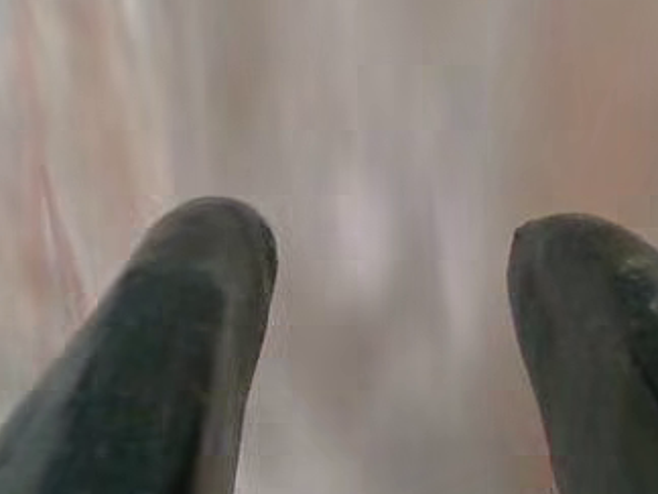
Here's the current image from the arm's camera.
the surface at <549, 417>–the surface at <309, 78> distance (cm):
10.7
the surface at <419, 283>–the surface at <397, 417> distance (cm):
2.7
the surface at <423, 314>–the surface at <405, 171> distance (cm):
2.7
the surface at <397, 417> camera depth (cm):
15.7
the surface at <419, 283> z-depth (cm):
14.9
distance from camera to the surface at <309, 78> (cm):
17.4
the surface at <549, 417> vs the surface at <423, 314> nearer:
surface at <549, 417>
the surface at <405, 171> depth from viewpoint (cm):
15.1
